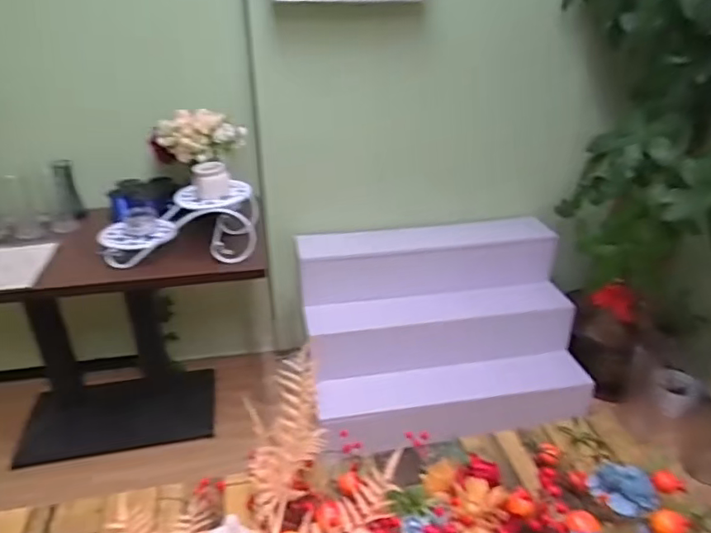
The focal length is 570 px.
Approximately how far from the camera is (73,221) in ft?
6.09

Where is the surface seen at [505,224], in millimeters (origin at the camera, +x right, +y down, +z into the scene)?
(624, -173, 2361)

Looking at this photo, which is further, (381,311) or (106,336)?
(381,311)

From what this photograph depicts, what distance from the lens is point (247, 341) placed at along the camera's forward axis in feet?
6.98

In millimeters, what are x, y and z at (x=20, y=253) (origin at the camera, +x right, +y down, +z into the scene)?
(-1025, -39, 1737)

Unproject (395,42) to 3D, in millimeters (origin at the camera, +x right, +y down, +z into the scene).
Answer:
(129, -731, 1854)

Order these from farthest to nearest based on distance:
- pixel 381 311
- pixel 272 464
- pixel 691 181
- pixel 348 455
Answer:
pixel 381 311 > pixel 691 181 > pixel 348 455 > pixel 272 464

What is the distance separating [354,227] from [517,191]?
0.67 metres

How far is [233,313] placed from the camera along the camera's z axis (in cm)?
222.5

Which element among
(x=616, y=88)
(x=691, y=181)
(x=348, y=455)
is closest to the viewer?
(x=348, y=455)

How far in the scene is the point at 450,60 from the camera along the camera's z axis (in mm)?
2375

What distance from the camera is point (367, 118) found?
78.80 inches

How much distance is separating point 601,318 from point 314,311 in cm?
138.5

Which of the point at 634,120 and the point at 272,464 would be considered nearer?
the point at 272,464

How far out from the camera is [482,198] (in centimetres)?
231.5

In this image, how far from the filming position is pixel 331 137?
6.563ft

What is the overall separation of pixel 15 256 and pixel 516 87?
184.9 cm

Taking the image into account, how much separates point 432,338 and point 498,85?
1.14 m

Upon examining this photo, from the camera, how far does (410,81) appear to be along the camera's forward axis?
6.388 feet

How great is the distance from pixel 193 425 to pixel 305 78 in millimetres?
1335

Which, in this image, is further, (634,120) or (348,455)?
(634,120)

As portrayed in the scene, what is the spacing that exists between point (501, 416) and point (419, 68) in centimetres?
131.6

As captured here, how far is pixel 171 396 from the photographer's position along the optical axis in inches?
84.18
